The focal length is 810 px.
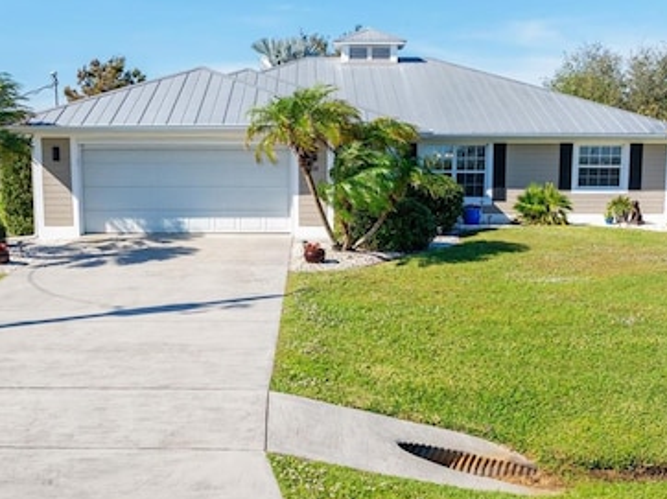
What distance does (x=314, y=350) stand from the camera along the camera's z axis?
27.5 feet

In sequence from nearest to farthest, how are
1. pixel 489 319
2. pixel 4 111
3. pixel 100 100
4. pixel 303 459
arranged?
pixel 303 459 → pixel 489 319 → pixel 4 111 → pixel 100 100

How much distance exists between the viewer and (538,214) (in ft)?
63.5

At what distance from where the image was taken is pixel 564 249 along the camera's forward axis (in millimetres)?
15289

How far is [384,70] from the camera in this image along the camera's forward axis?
23436mm

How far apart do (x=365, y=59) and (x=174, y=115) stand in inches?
338

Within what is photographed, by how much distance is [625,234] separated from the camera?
17499mm

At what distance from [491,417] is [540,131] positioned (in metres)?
13.8

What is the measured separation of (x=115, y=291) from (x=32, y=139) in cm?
696

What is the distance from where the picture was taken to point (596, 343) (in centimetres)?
876

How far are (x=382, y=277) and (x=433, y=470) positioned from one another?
22.9 ft

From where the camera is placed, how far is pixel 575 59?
43.6 m

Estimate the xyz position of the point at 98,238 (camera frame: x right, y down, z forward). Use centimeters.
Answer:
(-497, -23, 1692)

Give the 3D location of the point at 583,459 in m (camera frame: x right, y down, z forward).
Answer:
(1.87, 1.58, 6.03)

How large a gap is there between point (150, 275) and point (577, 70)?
35.5m

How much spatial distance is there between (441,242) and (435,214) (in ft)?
2.66

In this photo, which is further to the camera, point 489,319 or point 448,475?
point 489,319

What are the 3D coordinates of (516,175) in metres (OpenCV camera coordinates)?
(4.45, -1.78, 19.85)

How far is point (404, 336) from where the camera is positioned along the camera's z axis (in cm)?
908

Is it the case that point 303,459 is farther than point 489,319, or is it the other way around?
point 489,319

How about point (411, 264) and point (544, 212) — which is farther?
point (544, 212)

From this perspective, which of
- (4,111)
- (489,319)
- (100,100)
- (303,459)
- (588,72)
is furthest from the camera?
(588,72)

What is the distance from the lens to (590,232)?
17715mm
